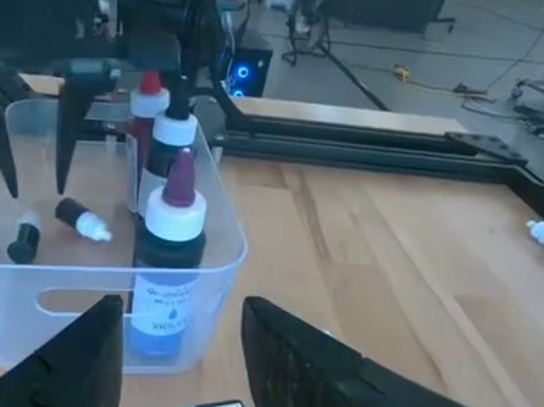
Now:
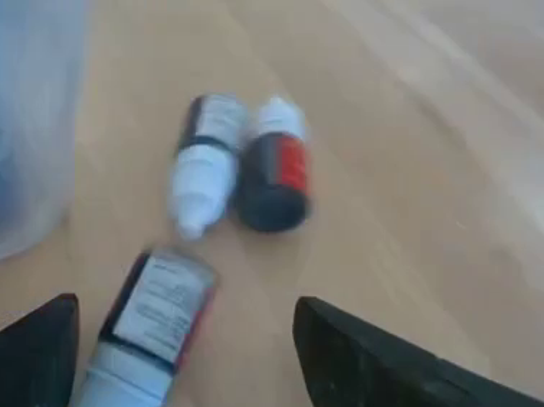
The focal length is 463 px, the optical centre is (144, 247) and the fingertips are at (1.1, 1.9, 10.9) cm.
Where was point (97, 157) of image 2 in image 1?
[222, 337]
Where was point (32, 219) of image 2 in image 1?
[184, 359]
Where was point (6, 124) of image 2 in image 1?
[188, 317]
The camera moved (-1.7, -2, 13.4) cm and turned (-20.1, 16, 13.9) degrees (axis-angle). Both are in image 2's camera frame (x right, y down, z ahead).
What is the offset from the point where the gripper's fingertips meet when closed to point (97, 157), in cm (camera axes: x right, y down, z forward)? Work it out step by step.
In image 1: (222, 337)
Lens distortion: small, but the shift is too small to rely on once the turn is undone
Depth ~ 14.5 cm
Right of the camera = (x - centre x) * depth / focal length = (97 - 144) * 14.5 / 463 = -1.5 cm
Down from the camera = (y - centre y) * depth / focal length = (157 - 247) * 14.5 / 463 = -2.8 cm
Offset = (right, down, depth) - fingertips = (-1.5, -2.8, 14.5) - (1.1, 1.9, 10.9) = (-2.6, -4.7, 3.6) cm
Would closing now pinch that exact spot? no
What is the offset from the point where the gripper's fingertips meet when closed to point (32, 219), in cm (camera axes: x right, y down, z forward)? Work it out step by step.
In image 1: (184, 359)
Lens distortion: small
With the camera's turn undone = (184, 359) rotated by (20.1, -16, -13.9) degrees = (60, 198)
Shift in x = 60 - 32 = 28 px
Pixels from centre = 60 - 144 = -84 px
Depth = (focal length * move right - pixels from centre * move ahead) / shift = (463 * (-1.7) - (-84) * 13.4) / 28 = (-787.1 - (-1125.6)) / 28 = 338.5 / 28 = 12.1 cm
Right of the camera = (x - centre x) * depth / focal length = (32 - 144) * 12.1 / 463 = -2.9 cm
Down from the camera = (y - centre y) * depth / focal length = (219 - 247) * 12.1 / 463 = -0.7 cm
Offset = (right, down, depth) - fingertips = (-2.9, -0.7, 12.1) - (1.1, 1.9, 10.9) = (-4.0, -2.6, 1.2) cm
Would closing now pinch that exact spot? no
